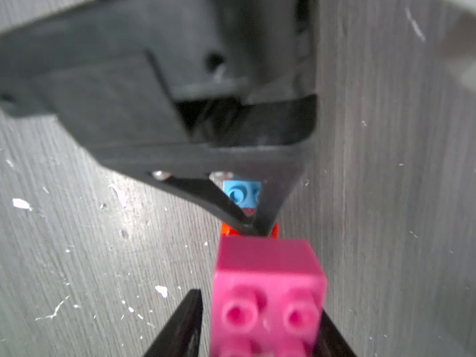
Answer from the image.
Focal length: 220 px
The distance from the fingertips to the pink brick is 1.5 inches.
